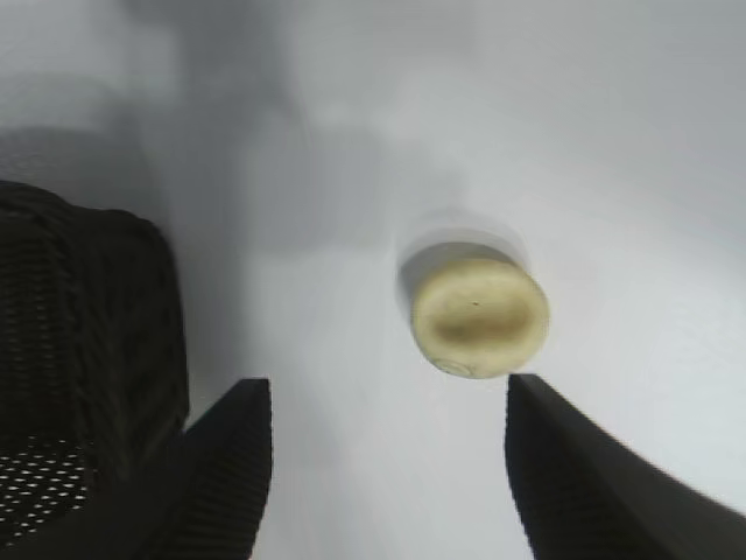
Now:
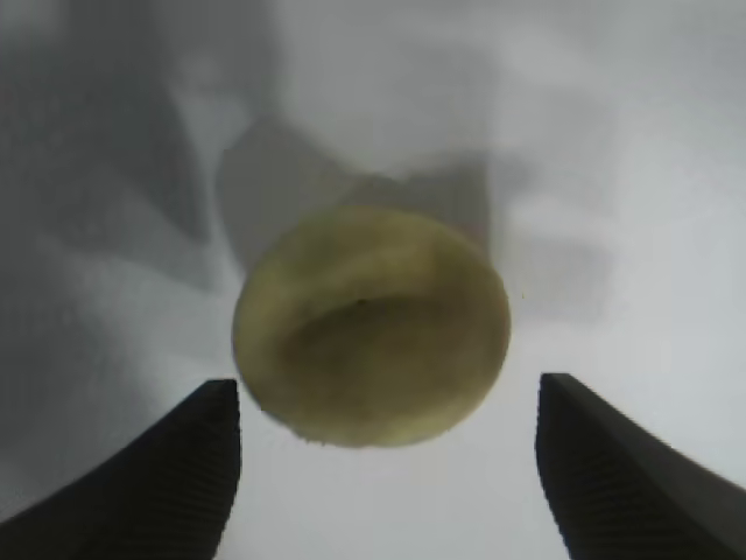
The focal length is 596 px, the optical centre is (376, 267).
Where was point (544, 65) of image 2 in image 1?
[570, 194]
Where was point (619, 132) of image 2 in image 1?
[606, 230]
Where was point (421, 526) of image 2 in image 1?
[484, 441]
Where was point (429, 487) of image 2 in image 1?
[491, 417]
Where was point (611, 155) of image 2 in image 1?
[601, 241]
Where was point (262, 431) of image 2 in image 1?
[400, 373]
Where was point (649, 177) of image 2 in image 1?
[621, 254]
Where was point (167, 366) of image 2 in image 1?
[355, 330]
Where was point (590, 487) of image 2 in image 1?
on the gripper
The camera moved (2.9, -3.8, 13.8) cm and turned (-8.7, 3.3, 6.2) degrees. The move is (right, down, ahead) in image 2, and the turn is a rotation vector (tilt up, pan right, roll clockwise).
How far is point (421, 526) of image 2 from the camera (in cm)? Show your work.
In image 1: (484, 441)
Lens distortion: small
With the camera's turn undone = (484, 441) rotated by (8.7, -3.3, -6.2) degrees = (459, 335)
Parallax in y = 335 - 526 = -191 px
Pixels from centre = 335 - 267 = 68 px
Depth = (focal length * move down - pixels from centre * move ahead) / parallax = (596 * (-3.8) - 68 * 13.8) / (-191) = (-2264.8 - 938.4) / (-191) = -3203.2 / (-191) = 16.8 cm
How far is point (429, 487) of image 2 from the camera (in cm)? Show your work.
In image 1: (491, 417)
Lens distortion: small
With the camera's turn undone = (491, 417) rotated by (8.7, -3.3, -6.2) degrees = (464, 312)
Parallax in y = 312 - 487 = -175 px
Pixels from centre = 312 - 267 = 45 px
Depth = (focal length * move down - pixels from centre * move ahead) / parallax = (596 * (-3.8) - 45 * 13.8) / (-175) = (-2264.8 - 621) / (-175) = -2885.8 / (-175) = 16.5 cm
